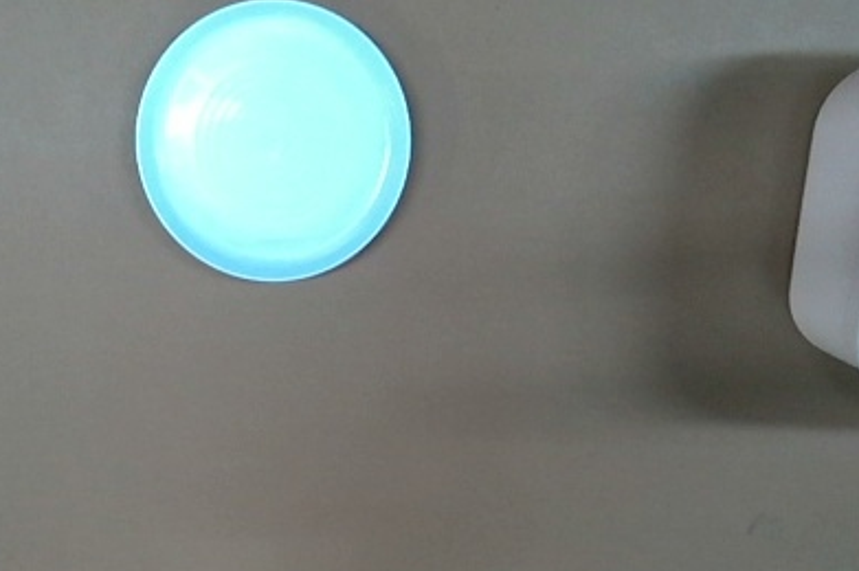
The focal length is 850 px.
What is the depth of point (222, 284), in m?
0.612
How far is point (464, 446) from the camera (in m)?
0.632
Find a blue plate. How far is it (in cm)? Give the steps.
Position in the image: (273, 135)
Edge pixels: (137, 139), (409, 139)
Size in the image = 409 - 137 = 272 px
Real size ~ 18.5 cm
Depth = focal length * real size / size in the image = 850 * 18.5 / 272 = 57.8 cm
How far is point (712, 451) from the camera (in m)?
0.625
